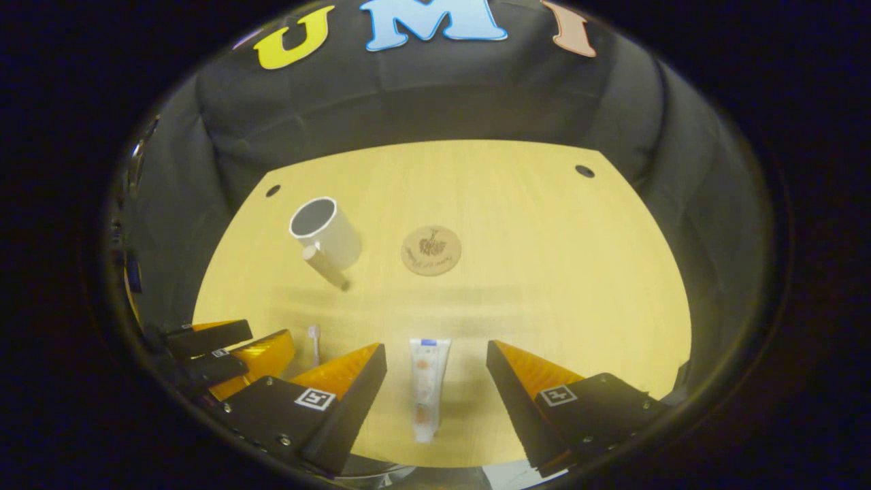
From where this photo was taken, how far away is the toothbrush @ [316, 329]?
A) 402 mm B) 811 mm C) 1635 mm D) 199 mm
D
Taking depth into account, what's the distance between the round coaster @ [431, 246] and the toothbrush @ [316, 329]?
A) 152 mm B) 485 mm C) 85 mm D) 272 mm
A
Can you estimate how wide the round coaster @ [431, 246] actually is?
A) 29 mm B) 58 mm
B
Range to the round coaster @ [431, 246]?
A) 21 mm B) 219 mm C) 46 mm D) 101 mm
B
